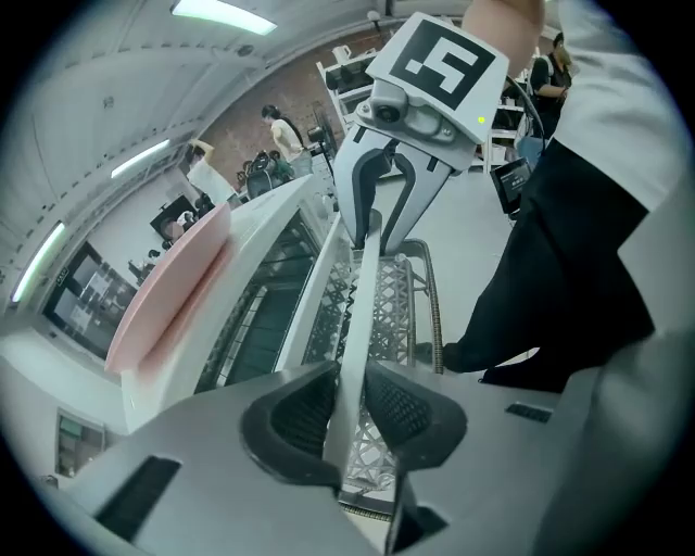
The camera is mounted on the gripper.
point (455, 186) depth - 171.0 cm.
closest to lens, point (401, 178) or point (364, 202) - Point (364, 202).
point (267, 210) observed depth - 19.4 cm.
less depth (point (453, 247) vs point (243, 148)) - Point (453, 247).
point (213, 270) z-depth - 12.6 cm.
